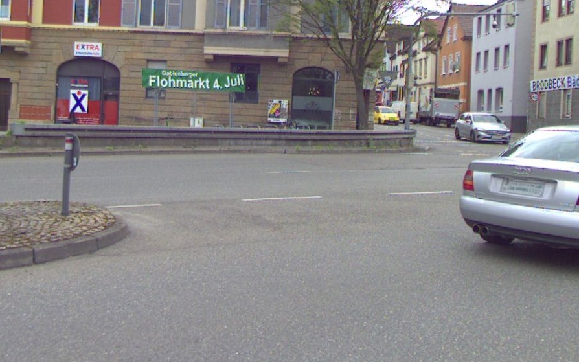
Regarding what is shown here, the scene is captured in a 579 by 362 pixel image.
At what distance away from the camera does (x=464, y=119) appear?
36.1 m

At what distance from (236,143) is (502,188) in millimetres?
13158

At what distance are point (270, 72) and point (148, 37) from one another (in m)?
6.12

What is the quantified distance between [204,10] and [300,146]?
11.6 meters

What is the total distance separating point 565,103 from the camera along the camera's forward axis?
43633mm

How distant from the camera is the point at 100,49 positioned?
29.6 metres

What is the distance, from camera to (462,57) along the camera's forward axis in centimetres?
6327

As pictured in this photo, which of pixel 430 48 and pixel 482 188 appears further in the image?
pixel 430 48

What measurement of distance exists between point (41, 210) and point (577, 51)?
41595mm

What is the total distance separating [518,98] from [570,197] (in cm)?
4860

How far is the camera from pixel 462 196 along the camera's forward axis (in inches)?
268

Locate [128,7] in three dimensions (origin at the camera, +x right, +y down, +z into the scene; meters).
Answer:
(-7.77, -8.03, 29.54)

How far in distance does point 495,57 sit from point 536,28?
264 inches

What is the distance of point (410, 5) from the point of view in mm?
26090

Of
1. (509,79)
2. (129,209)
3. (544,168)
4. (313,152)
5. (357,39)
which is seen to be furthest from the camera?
(509,79)

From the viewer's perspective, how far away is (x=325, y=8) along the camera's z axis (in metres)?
30.4

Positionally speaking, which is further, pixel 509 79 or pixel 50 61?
pixel 509 79

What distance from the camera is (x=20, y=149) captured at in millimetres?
14622

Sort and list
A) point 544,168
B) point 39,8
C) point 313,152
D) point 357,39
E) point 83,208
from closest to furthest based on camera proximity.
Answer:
point 544,168, point 83,208, point 313,152, point 357,39, point 39,8

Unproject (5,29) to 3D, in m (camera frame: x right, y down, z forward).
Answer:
(-13.58, -6.88, 28.40)

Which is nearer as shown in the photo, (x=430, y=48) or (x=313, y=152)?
(x=313, y=152)

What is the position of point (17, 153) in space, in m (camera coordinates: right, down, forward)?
(-6.42, -0.57, 14.30)

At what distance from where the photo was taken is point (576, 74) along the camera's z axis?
42.1 m
